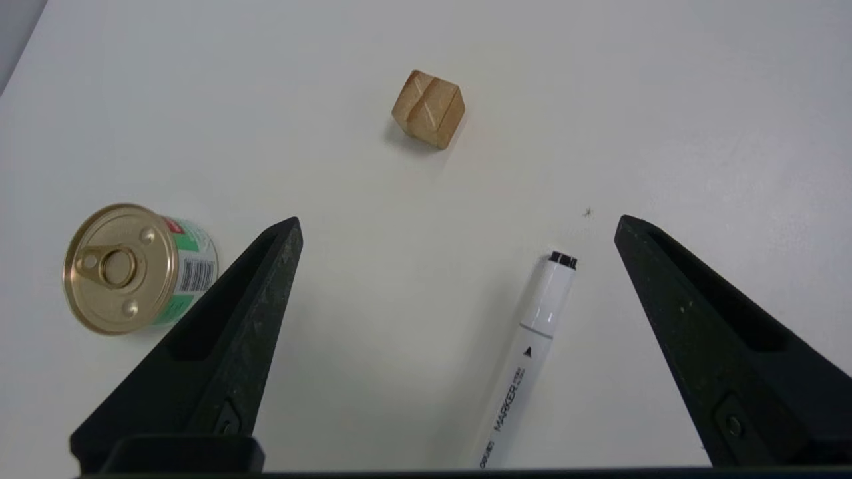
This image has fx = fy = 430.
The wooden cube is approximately 3.2 centimeters in width.
